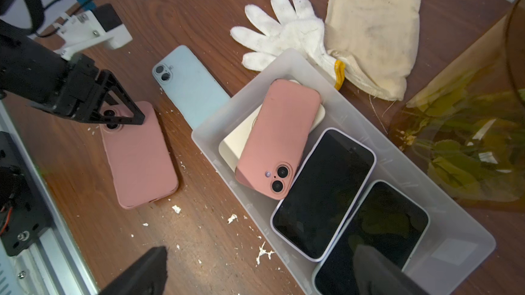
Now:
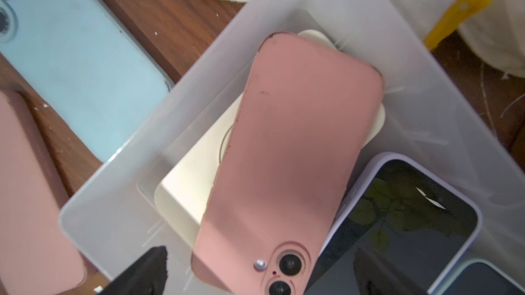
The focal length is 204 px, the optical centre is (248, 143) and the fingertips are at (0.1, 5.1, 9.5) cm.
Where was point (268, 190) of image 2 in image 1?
[270, 138]
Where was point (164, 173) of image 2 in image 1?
[223, 137]
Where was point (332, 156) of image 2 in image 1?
[300, 124]
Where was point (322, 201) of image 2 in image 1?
[297, 143]
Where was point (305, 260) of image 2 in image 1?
[289, 169]
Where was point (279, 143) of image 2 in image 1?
[276, 118]
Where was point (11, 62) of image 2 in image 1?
[165, 91]
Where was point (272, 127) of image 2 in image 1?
[273, 112]
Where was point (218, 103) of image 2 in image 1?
[250, 110]
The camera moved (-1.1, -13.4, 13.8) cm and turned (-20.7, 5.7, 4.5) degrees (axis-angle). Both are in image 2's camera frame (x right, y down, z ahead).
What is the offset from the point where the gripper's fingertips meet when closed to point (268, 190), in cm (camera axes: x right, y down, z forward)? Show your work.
Same point in image 1: (270, 138)
Lens distortion: small
Corrected for the turn = (270, 138) rotated by (20.7, -5.7, -4.5) degrees = (247, 59)
Shift in y = 59 - 190 = -131 px
Pixels from centre = 59 - 143 = -84 px
Depth = (focal length · move down - pixels from centre · move ahead) / shift = (204 · (-13.4) - (-84) · 13.8) / (-131) = (-2733.6 - (-1159.2)) / (-131) = -1574.4 / (-131) = 12.0 cm
Right of the camera ≈ 1.2 cm
Down from the camera ≈ 2.6 cm
From the fingertips = (right, down, depth) - fingertips = (1.2, 2.6, 12.0) - (0.1, 5.1, 9.5) = (1.1, -2.5, 2.5) cm
Between the fingers? no
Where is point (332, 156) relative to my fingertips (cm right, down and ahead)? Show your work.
Same point in image 1: (300, 124)
Lens distortion: small
Corrected for the turn = (300, 124) rotated by (20.7, -5.7, -4.5) degrees = (278, 41)
Shift in y = 41 - 156 = -115 px
Pixels from centre = 41 - 143 = -102 px
Depth = (focal length · move down - pixels from centre · move ahead) / shift = (204 · (-13.4) - (-102) · 13.8) / (-115) = (-2733.6 - (-1407.6)) / (-115) = -1326 / (-115) = 11.5 cm
Right of the camera = (x - centre x) · depth / focal length = (332 - 248) · 11.5 / 204 = 4.7 cm
Down from the camera = (y - centre y) · depth / focal length = (156 - 143) · 11.5 / 204 = 0.7 cm
From the fingertips = (right, down, depth) - fingertips = (4.7, 0.7, 11.5) - (0.1, 5.1, 9.5) = (4.6, -4.4, 2.0) cm
Between the fingers? no
